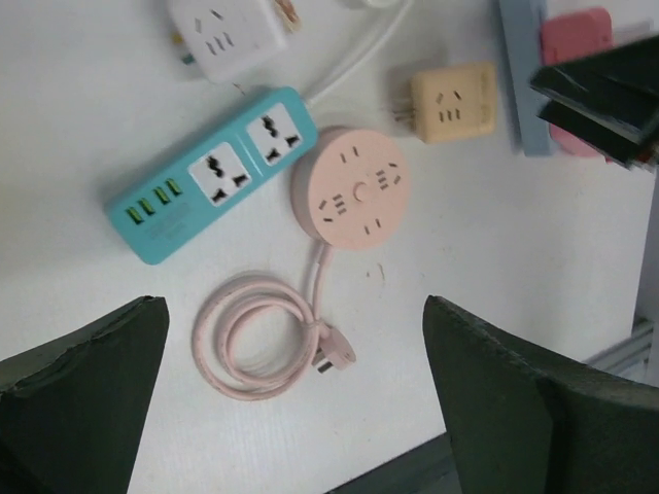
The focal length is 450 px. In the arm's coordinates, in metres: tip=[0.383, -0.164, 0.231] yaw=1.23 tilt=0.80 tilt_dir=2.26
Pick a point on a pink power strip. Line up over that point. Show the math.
Pink power strip: at (575, 33)
Spot straight below the gripper: (170, 230)
Gap right in the image: about 0.339 m
Gap up in the image: about 0.154 m
Image right, in the arm's axes = (cos(yaw), sin(yaw)) = (cos(1.23), sin(1.23)) = (0.334, 0.942)
Image up, in the arm's axes = (-sin(yaw), cos(yaw)) = (-0.942, 0.334)
Move = gap right * image right + gap up * image up = 0.339 * (0.334, 0.942) + 0.154 * (-0.942, 0.334) = (-0.032, 0.371) m
Goal = tip + move = (0.383, -0.164) + (-0.032, 0.371) = (0.351, 0.207) m
Length of the move = sqrt((-0.032)^2 + 0.371^2) = 0.372 m
Lined up before moving (within 0.02 m)? 0.372 >= 0.02, so no
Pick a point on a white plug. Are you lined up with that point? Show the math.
White plug: at (232, 31)
Spot straight below the gripper: (170, 230)
Gap right in the image: about 0.034 m
Gap up in the image: about 0.120 m
Image right, in the arm's axes = (cos(yaw), sin(yaw)) = (cos(1.23), sin(1.23)) = (0.334, 0.942)
Image up, in the arm's axes = (-sin(yaw), cos(yaw)) = (-0.942, 0.334)
Move = gap right * image right + gap up * image up = 0.034 * (0.334, 0.942) + 0.120 * (-0.942, 0.334) = (-0.102, 0.072) m
Goal = tip + move = (0.383, -0.164) + (-0.102, 0.072) = (0.281, -0.092) m
Length of the move = sqrt((-0.102)^2 + 0.072^2) = 0.125 m
Lined up (within 0.02 m)? 0.125 >= 0.02, so no
